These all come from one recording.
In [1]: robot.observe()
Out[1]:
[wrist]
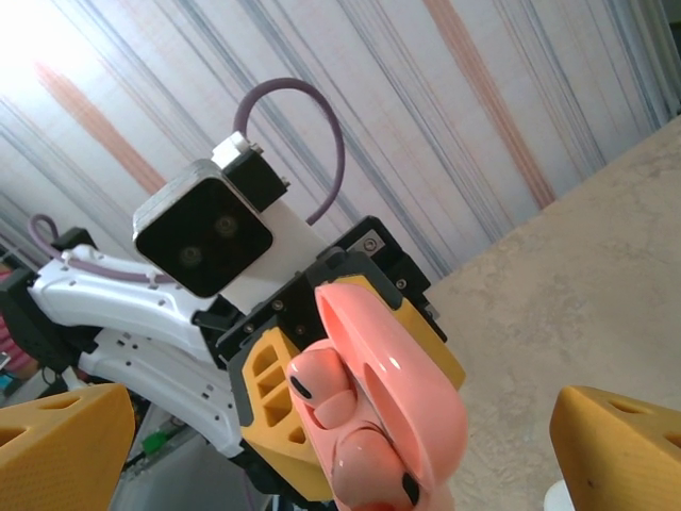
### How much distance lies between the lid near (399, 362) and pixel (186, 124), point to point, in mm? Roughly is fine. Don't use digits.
Six hundred seventy-one millimetres.

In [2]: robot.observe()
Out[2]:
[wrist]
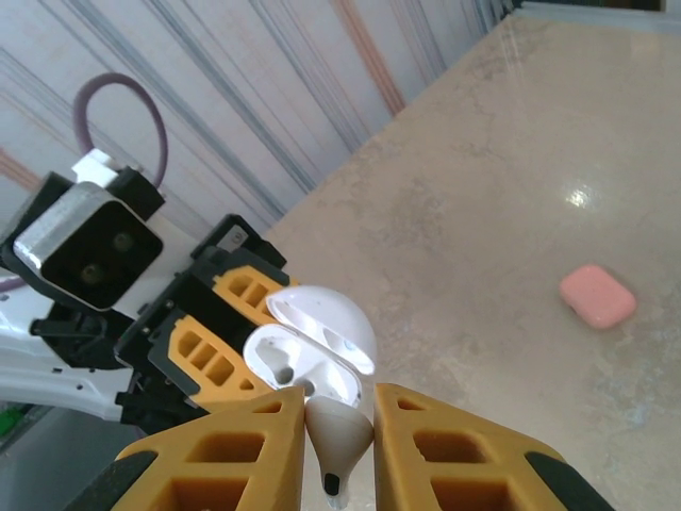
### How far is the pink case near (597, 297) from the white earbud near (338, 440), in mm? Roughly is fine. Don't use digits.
Three hundred sixty-five millimetres.

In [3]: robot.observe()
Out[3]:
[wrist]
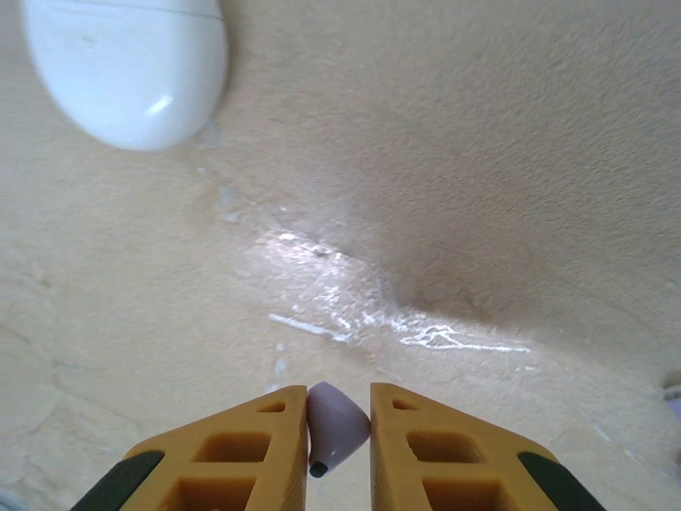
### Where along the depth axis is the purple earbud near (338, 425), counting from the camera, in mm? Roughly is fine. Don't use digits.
Ninety-one millimetres.

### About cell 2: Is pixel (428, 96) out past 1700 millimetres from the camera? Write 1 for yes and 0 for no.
0

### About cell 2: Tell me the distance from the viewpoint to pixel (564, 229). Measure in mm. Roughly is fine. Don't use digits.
Four hundred forty-nine millimetres.

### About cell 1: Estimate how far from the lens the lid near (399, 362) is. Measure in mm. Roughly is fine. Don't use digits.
Eighty-seven millimetres.

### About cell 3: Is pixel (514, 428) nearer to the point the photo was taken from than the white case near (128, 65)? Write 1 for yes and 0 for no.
0

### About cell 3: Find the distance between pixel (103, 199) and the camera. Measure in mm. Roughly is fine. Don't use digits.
One hundred thirty-six millimetres.

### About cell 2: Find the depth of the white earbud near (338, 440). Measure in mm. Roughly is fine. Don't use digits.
Ninety-two millimetres.

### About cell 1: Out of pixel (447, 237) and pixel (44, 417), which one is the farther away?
Pixel (447, 237).

